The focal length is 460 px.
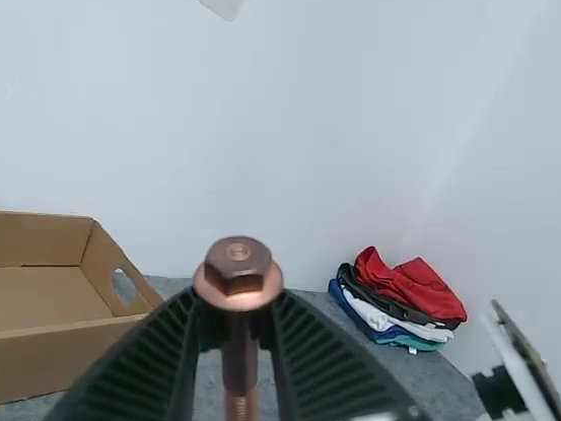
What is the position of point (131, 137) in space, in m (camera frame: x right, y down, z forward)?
(-0.170, -0.083, 0.516)

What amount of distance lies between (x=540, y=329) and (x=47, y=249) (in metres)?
0.66

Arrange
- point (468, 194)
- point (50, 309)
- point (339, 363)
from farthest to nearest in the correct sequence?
point (468, 194) > point (50, 309) > point (339, 363)

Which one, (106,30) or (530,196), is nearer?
(106,30)

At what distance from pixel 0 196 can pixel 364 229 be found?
0.55 meters

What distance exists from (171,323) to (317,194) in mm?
603

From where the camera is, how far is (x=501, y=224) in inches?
28.75

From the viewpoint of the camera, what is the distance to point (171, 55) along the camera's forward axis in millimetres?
499

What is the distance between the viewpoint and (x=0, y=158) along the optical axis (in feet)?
1.50

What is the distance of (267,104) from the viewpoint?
1.930 feet

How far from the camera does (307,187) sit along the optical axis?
686 mm

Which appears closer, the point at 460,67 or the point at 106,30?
the point at 106,30

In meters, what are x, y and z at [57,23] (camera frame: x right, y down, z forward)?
(-0.212, -0.177, 0.430)

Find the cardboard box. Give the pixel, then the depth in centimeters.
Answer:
(10,360), 32.2 centimeters

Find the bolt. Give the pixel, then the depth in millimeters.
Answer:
(238, 272), 114 millimeters

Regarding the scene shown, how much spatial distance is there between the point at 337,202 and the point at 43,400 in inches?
19.52

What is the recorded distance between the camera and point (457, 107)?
2.533 feet

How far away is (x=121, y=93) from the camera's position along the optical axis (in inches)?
19.27

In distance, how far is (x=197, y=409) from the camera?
0.42 metres
